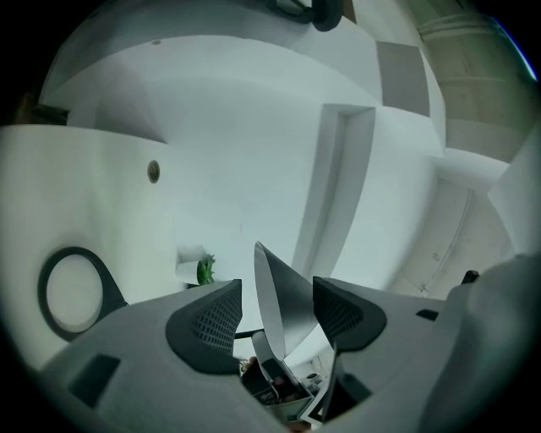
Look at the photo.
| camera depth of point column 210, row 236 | 48.7 cm |
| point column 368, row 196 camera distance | 45.0 cm |
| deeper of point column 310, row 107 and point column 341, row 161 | point column 341, row 161 |
